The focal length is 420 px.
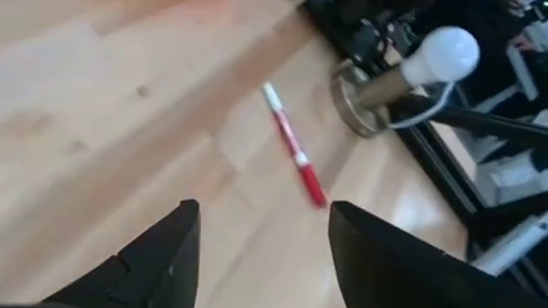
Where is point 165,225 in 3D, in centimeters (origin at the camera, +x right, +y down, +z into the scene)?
(-2.3, 1.5, 8.7)

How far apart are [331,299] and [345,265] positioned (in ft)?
0.988

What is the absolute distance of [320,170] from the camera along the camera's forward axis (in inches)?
17.51

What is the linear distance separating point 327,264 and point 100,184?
0.222 metres

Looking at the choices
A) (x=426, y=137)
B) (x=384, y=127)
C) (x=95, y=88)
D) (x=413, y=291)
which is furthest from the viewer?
(x=426, y=137)

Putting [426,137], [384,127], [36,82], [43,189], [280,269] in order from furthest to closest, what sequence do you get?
[426,137], [384,127], [280,269], [36,82], [43,189]

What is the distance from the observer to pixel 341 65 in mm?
559

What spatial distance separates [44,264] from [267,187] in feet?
0.656

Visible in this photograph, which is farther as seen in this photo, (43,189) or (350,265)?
(43,189)

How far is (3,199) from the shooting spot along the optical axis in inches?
8.68

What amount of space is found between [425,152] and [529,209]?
14.9 centimetres

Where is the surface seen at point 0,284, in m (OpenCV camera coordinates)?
(-0.143, 0.068, 0.205)

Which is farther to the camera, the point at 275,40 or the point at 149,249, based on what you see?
the point at 275,40

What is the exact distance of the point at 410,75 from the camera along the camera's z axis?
495 millimetres

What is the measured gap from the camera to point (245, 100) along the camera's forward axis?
0.404 meters

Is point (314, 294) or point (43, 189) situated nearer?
point (43, 189)

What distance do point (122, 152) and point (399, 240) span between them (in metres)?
0.241

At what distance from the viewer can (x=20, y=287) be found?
8.29 inches

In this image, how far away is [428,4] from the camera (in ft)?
1.710

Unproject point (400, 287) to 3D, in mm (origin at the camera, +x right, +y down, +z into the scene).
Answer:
(22, 23, 75)

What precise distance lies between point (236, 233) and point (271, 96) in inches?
6.21

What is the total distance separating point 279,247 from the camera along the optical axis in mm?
360

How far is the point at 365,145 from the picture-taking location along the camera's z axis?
1.747ft
